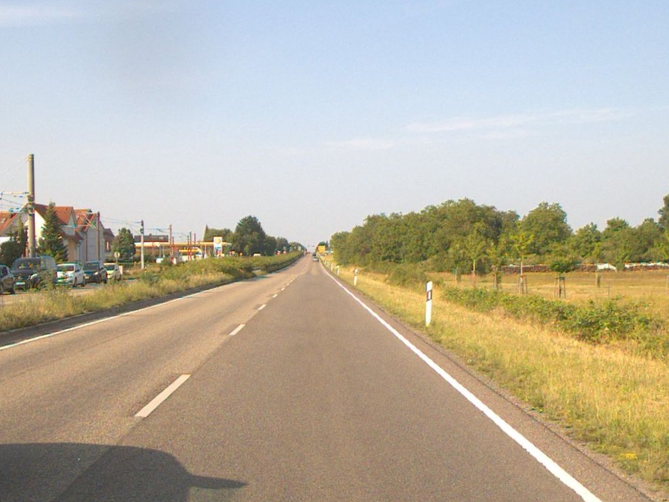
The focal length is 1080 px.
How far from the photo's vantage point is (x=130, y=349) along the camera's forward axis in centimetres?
1991

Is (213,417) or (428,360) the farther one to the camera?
(428,360)

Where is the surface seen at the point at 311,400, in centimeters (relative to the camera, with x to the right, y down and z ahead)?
(-28, 169, 1285)

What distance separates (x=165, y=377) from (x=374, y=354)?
5.41 metres

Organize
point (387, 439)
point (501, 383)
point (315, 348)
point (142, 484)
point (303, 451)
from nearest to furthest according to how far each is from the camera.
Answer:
point (142, 484)
point (303, 451)
point (387, 439)
point (501, 383)
point (315, 348)

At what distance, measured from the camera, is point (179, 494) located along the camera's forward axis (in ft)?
24.7

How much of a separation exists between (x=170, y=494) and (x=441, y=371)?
9.55 meters

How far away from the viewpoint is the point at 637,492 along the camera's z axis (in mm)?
7805

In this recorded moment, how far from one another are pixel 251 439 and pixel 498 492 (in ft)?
9.41

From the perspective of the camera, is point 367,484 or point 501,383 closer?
point 367,484

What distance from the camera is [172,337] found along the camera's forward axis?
76.6 feet

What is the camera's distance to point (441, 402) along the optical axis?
41.7 feet

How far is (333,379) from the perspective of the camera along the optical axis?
50.3 feet

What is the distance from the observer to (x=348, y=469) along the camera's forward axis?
8504 millimetres

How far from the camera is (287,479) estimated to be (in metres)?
7.97

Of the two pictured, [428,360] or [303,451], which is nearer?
[303,451]

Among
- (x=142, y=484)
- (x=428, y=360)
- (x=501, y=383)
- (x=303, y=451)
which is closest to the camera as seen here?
(x=142, y=484)

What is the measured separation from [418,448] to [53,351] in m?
11.5

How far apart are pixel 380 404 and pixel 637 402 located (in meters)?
3.09

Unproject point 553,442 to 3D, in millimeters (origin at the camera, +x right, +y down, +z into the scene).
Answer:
(2011, 1677, 9955)

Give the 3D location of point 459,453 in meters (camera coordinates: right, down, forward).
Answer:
(1.06, 1.65, 9.27)

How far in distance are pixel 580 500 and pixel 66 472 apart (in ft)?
12.3

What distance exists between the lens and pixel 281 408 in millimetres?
12160
